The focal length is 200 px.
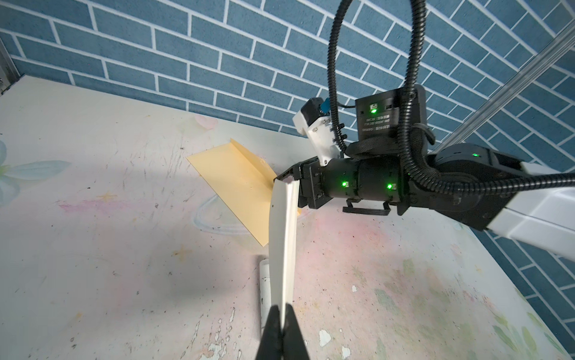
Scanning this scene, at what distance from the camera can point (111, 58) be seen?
0.405m

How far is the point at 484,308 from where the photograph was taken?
1.465 feet

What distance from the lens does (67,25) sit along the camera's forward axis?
0.358 meters

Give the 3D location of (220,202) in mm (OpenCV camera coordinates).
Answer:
(-107, 9, 361)

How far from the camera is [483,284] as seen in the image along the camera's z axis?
1.633ft

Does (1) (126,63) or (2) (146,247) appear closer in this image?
(2) (146,247)

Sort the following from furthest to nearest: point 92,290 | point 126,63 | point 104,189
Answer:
1. point 126,63
2. point 104,189
3. point 92,290

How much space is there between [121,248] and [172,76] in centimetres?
36.2

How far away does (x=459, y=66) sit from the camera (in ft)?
1.787

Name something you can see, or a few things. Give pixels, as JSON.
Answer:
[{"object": "letter", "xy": [281, 243]}]

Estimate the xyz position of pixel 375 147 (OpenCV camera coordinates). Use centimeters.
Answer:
(11.1, -5.3, 23.4)

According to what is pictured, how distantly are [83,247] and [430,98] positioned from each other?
852mm

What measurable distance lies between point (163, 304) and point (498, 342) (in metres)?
0.623

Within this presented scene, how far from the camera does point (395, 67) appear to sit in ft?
1.695

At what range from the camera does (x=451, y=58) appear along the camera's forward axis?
52.4cm

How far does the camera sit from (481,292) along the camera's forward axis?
1.560 feet

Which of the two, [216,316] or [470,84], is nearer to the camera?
[216,316]

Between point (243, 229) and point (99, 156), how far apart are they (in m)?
0.260
